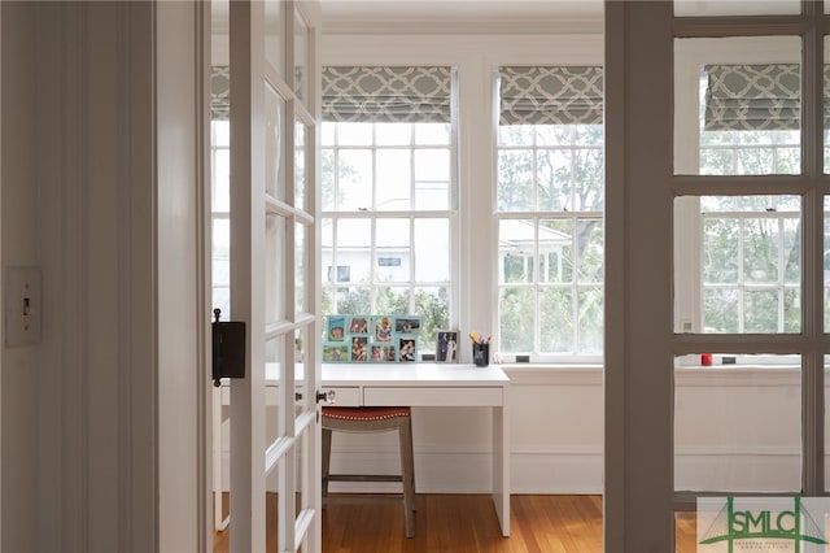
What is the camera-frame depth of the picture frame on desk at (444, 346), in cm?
375.4
